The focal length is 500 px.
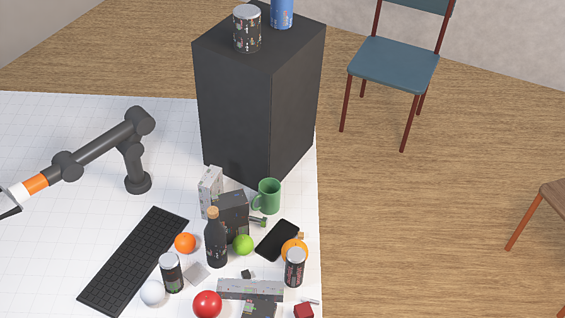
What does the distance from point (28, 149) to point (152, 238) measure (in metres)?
0.618

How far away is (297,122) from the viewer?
1597mm

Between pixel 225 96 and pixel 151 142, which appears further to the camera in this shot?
pixel 151 142

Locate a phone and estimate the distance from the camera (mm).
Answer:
[276, 240], 1515 mm

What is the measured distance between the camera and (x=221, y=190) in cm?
155.9

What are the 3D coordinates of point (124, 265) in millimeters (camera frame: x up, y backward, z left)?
(-301, -1422, 445)

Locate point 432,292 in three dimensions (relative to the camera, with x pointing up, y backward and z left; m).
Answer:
(-0.618, -2.337, -0.694)

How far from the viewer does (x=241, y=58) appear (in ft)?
4.399

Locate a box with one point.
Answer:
[232,212]

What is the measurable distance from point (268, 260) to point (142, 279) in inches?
14.12

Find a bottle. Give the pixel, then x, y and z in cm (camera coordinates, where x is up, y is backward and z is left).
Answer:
(215, 240), at (-21.6, -134.8, 17.9)

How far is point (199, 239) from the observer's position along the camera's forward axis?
4.971ft

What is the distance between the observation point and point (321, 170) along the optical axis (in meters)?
2.849

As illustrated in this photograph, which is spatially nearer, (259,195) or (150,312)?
(150,312)

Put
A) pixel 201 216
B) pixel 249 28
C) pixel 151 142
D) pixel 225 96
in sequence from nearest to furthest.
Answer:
1. pixel 249 28
2. pixel 225 96
3. pixel 201 216
4. pixel 151 142

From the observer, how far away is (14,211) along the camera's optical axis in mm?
1298

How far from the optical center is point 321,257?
96.28 inches

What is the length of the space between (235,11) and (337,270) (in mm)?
1480

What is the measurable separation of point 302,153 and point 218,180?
0.373m

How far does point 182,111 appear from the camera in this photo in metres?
1.920
